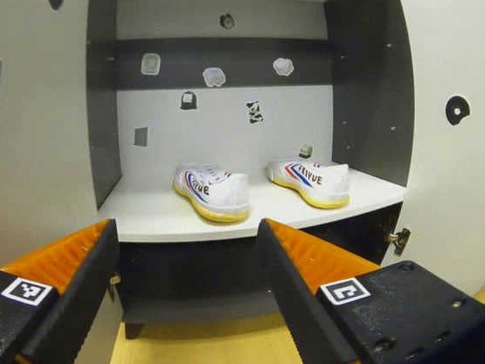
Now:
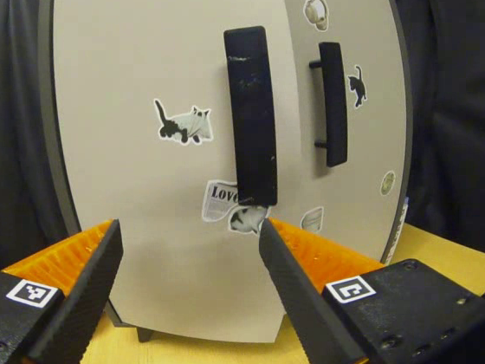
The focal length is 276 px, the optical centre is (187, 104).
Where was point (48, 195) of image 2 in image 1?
hidden
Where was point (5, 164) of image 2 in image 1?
hidden
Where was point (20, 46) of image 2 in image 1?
hidden
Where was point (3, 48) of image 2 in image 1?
hidden
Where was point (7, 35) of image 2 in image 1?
hidden
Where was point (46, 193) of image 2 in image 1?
hidden
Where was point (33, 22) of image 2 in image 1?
hidden
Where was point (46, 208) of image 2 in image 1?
hidden
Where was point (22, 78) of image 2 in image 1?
hidden
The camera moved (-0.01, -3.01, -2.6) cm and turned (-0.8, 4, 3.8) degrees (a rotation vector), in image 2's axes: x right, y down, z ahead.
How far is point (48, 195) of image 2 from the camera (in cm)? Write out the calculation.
Match in image 1: hidden, so can't triangulate
Estimated depth: about 80.3 cm
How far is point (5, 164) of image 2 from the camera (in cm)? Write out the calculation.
Match in image 1: hidden, so can't triangulate
Estimated depth: about 71.8 cm
